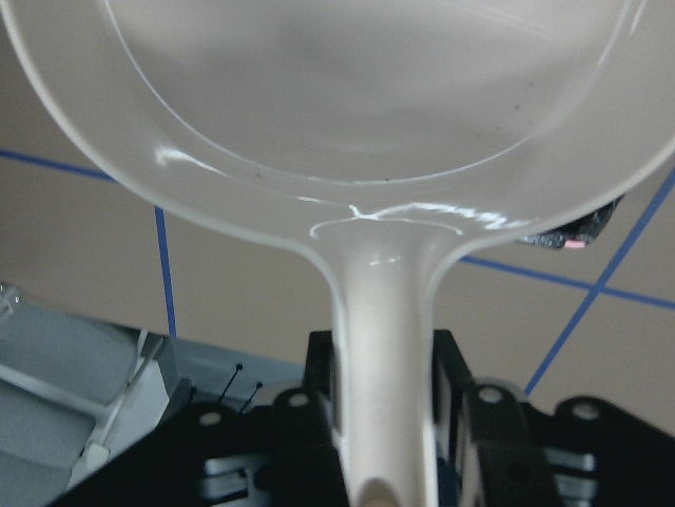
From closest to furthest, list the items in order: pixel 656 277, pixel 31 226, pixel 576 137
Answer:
pixel 576 137, pixel 656 277, pixel 31 226

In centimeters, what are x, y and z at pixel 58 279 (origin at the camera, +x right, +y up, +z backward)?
(-33.3, -3.2, -57.2)

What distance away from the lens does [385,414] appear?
133 millimetres

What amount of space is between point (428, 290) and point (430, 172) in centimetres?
6.0

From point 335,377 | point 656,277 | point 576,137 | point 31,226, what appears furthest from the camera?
point 31,226

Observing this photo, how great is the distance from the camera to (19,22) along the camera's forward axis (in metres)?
0.141

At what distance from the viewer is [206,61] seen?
0.184 m

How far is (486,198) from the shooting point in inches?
6.75

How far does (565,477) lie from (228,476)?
2.67 inches

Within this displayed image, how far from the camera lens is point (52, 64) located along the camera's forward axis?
146 mm

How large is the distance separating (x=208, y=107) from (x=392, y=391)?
125 millimetres

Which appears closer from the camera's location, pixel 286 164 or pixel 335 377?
pixel 335 377

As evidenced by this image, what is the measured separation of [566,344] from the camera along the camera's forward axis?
51.0cm

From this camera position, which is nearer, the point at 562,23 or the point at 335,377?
the point at 335,377

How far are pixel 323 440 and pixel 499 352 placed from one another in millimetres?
477

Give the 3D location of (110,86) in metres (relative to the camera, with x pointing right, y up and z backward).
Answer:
(-0.079, 0.057, -0.166)

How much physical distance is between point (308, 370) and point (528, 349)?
45.3 cm

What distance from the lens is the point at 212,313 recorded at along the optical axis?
566mm

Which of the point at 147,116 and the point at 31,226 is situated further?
the point at 31,226

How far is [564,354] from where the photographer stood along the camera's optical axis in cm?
51.7

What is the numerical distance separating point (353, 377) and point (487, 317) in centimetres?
39.9

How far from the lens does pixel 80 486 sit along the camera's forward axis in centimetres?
8.4

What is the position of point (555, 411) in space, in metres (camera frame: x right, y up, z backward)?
(0.045, -0.034, -0.104)
